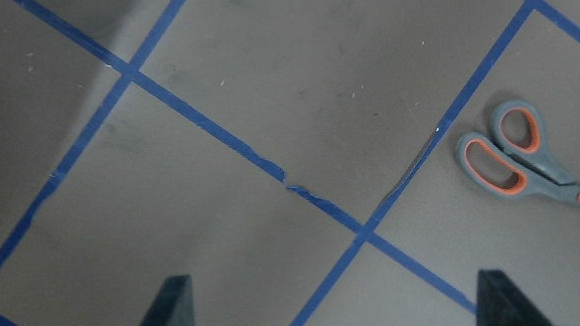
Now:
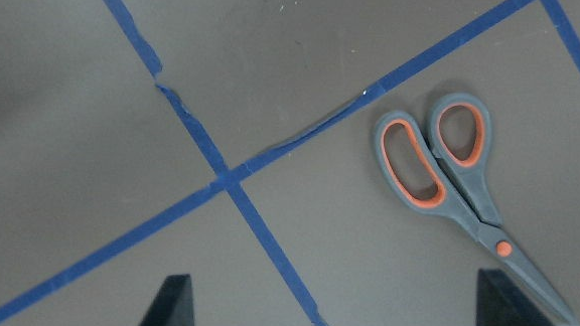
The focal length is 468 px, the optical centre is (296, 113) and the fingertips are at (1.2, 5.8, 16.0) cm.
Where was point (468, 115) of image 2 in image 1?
[519, 114]
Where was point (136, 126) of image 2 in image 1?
[283, 222]
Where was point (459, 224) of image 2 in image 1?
[545, 194]
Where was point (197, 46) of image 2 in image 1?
[305, 148]
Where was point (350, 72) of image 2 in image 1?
[421, 119]
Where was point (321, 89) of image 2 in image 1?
[405, 140]
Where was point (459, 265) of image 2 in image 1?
[554, 222]
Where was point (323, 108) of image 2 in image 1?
[412, 153]
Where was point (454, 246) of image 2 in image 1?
[546, 210]
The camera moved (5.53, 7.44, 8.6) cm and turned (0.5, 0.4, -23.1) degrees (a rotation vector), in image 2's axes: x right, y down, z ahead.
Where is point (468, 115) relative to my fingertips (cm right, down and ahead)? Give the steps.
In image 1: (519, 114)
Lens distortion: small
Without the rotation = (519, 114) rotated by (-0.5, -0.4, 23.1) degrees = (496, 205)
Parallax in y = 205 - 115 = 90 px
Pixels from centre = 205 - 113 = 92 px
Depth = (focal length · move down - pixels from centre · move ahead) / parallax = (468 · 7.44 - 92 · 8.6) / 90 = (3481.92 - 791.2) / 90 = 2690.72 / 90 = 29.9 cm
Right of the camera = (x - centre x) · depth / focal length = (468 - 296) · 29.9 / 468 = 11.0 cm
Down from the camera = (y - centre y) · depth / focal length = (115 - 113) · 29.9 / 468 = 0.1 cm
Offset = (right, down, depth) - fingertips = (11.0, 0.1, 29.9) - (1.2, 5.8, 16.0) = (9.8, -5.7, 13.9) cm
Would closing now pinch that exact spot? no
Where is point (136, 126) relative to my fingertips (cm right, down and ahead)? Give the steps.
In image 1: (283, 222)
Lens distortion: small
Without the rotation = (283, 222) rotated by (-0.5, -0.4, 23.1) degrees = (237, 212)
Parallax in x = 237 - 136 = 101 px
Pixels from centre = 237 - 296 = -59 px
Depth = (focal length · move right - pixels from centre · move ahead) / parallax = (468 · 5.53 - (-59) · 8.6) / 101 = (2588.04 - (-507.4)) / 101 = 3095.44 / 101 = 30.6 cm
Right of the camera = (x - centre x) · depth / focal length = (136 - 296) · 30.6 / 468 = -10.5 cm
Down from the camera = (y - centre y) · depth / focal length = (126 - 113) · 30.6 / 468 = 0.8 cm
Offset = (right, down, depth) - fingertips = (-10.5, 0.8, 30.6) - (1.2, 5.8, 16.0) = (-11.7, -5.0, 14.6) cm
Would closing now pinch that exact spot? no
